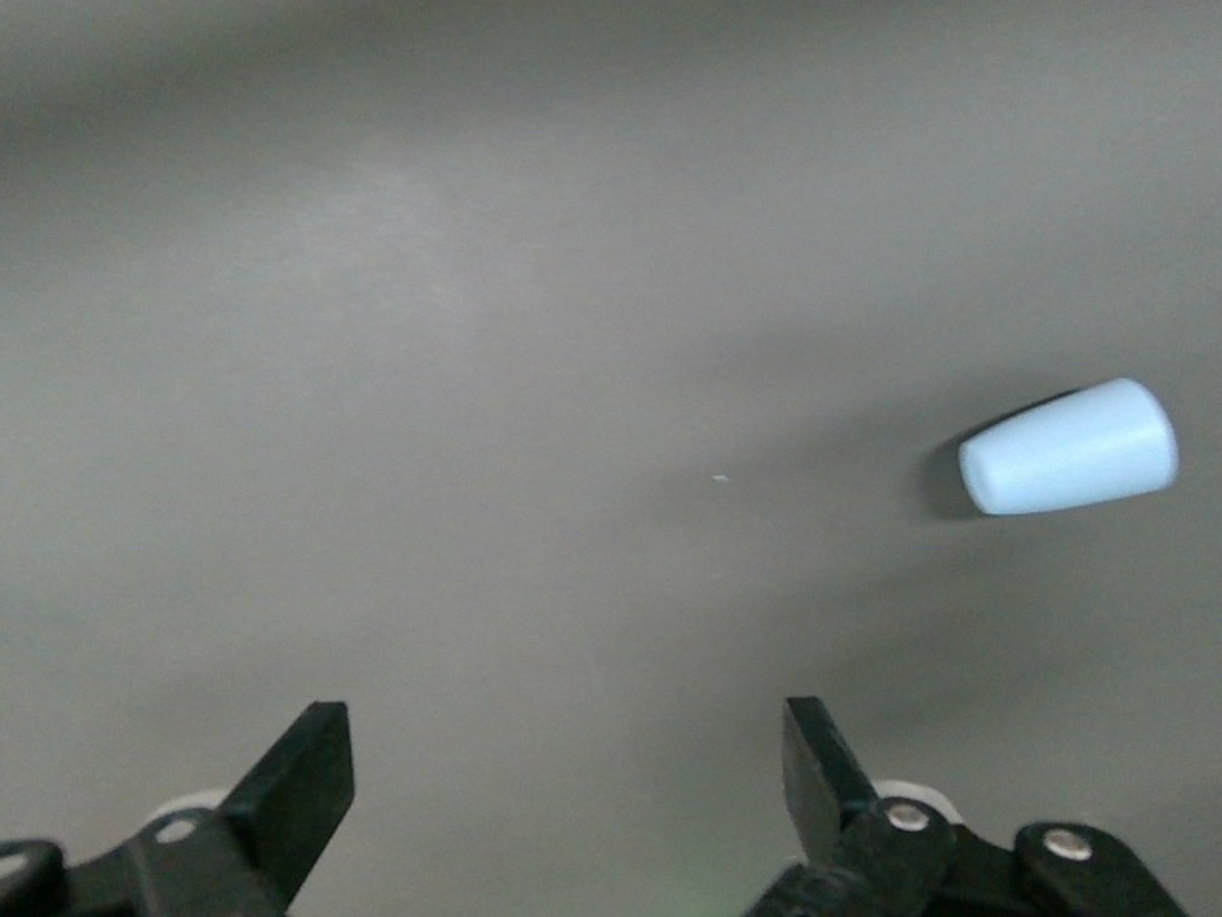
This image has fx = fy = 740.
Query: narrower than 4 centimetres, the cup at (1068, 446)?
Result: no
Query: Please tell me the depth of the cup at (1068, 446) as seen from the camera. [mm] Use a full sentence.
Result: From the lens, the cup at (1068, 446) is about 467 millimetres away.
